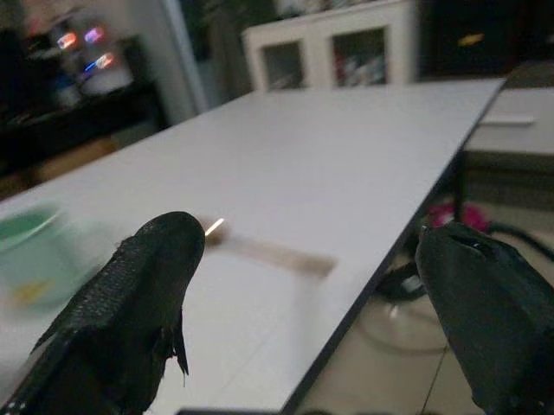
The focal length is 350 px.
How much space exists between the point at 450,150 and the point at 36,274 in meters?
0.487

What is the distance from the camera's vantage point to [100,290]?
2.43 inches

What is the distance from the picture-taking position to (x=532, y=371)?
60mm

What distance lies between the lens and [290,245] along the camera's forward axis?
0.350 metres

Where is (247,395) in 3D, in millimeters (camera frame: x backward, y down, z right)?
(-222, 119, -20)

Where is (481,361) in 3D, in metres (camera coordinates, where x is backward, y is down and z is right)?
(-0.074, 0.033, 0.043)

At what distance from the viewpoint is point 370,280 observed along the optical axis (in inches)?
11.58

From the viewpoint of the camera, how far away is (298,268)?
1.046 ft

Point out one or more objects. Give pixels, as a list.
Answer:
- white cabinet (329, 47)

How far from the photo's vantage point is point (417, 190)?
15.62 inches

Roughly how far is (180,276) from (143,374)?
23mm

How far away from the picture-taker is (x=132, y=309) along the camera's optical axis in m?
0.062

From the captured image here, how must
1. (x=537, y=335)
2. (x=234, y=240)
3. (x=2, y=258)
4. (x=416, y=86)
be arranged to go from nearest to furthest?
(x=537, y=335)
(x=2, y=258)
(x=234, y=240)
(x=416, y=86)

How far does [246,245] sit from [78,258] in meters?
0.158

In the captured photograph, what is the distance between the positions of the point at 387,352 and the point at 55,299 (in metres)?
0.791

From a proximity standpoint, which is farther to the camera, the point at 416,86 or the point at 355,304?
the point at 416,86

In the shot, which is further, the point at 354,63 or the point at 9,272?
the point at 354,63

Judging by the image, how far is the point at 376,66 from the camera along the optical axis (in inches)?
46.10
